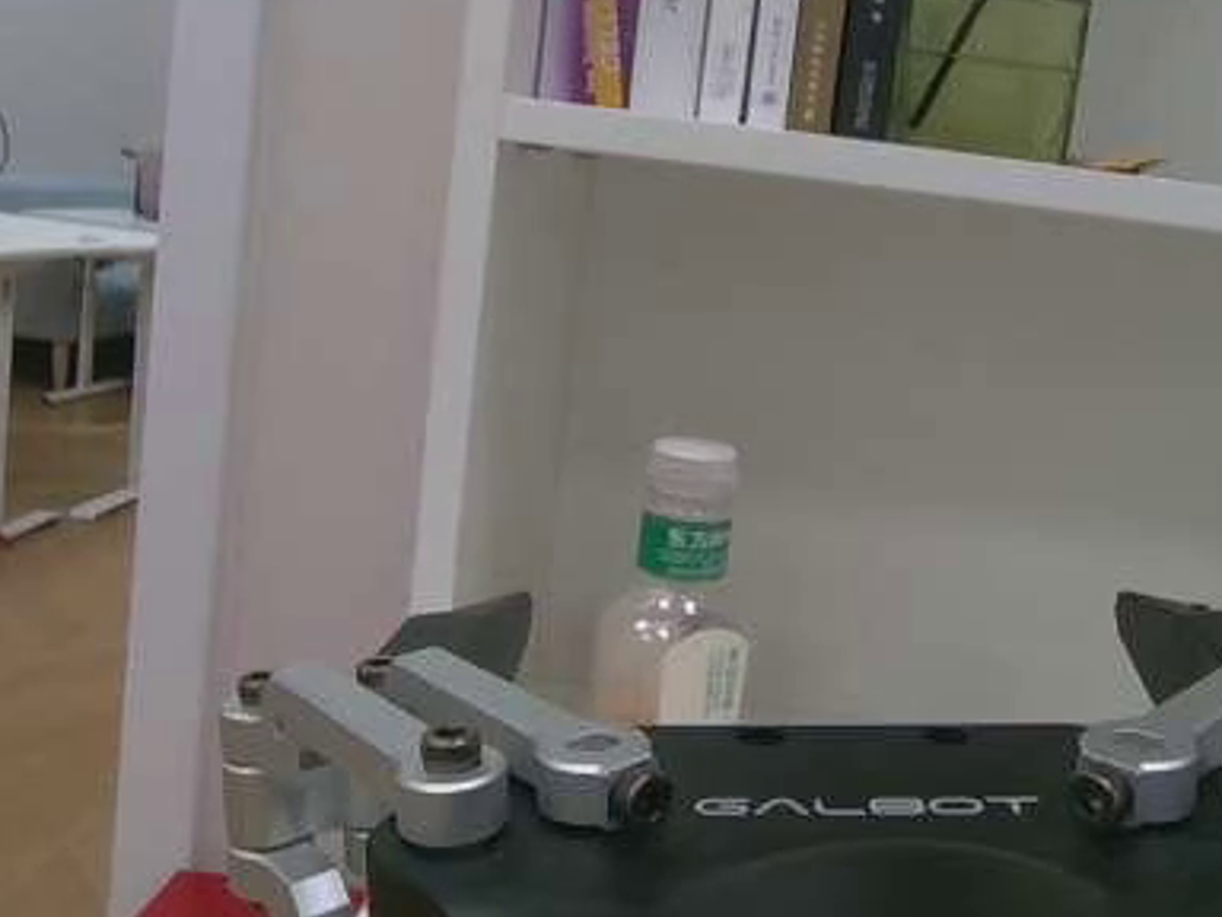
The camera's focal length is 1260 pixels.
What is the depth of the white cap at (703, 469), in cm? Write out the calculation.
Actual size ≈ 3.9 cm
Endpoints: (647, 469), (736, 469)
Size in the image = 736 - 647 = 89 px
Depth = focal length · actual size / size in the image = 1260 · 3.9 / 89 = 55.2 cm
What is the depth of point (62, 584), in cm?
278.5
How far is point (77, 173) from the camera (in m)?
4.59
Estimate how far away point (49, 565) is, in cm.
287.7
